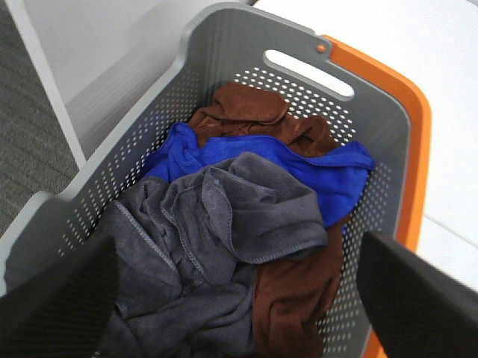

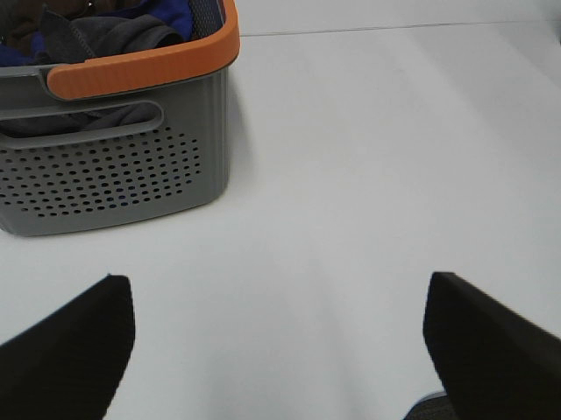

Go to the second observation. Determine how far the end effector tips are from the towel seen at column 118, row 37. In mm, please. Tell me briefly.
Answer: approx 426 mm
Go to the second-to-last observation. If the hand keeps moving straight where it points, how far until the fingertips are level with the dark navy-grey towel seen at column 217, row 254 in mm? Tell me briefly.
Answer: About 216 mm, forward only.
